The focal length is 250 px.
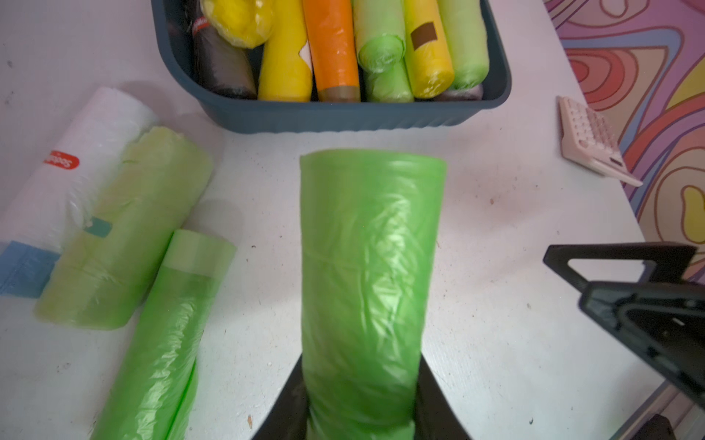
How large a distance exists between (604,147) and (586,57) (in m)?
0.225

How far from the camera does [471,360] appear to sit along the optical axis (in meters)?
0.280

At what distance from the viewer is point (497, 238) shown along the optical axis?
0.329 metres

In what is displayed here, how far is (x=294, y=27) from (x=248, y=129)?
0.106 meters

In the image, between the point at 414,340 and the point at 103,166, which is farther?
the point at 103,166

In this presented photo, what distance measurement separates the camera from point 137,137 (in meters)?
0.193

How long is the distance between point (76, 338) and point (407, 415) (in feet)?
0.830

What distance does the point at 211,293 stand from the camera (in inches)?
7.36

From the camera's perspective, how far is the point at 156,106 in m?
0.231

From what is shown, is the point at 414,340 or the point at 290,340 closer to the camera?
the point at 414,340

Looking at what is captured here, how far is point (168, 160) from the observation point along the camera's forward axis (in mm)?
182

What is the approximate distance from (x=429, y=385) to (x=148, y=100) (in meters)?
0.304

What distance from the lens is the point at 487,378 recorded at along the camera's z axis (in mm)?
281

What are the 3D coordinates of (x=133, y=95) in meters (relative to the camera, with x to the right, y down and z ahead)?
(-0.203, -0.105, 0.227)

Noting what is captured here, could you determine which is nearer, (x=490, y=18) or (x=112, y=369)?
(x=112, y=369)

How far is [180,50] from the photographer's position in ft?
0.639

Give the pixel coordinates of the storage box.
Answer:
(343, 116)

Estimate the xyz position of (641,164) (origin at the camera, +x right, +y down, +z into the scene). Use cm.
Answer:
(54.3, -9.1, 46.4)
